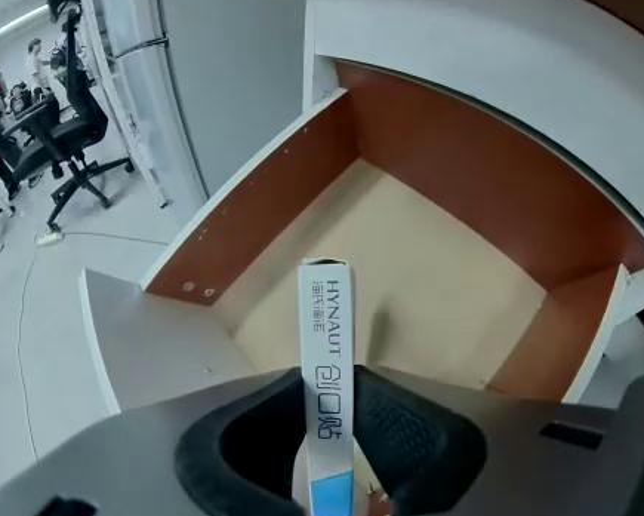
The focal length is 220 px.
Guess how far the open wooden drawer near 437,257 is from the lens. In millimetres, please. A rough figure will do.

227

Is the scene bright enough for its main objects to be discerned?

Yes, the scene is well lit and its main objects are clearly discernible.

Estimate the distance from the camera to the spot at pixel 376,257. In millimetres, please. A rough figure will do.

243

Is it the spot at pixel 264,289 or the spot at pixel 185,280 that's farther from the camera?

spot at pixel 264,289

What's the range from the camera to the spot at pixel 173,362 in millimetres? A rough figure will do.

149

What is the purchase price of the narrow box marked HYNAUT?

The price of the box cannot be determined from the photo.

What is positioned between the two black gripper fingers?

A narrow, printed box

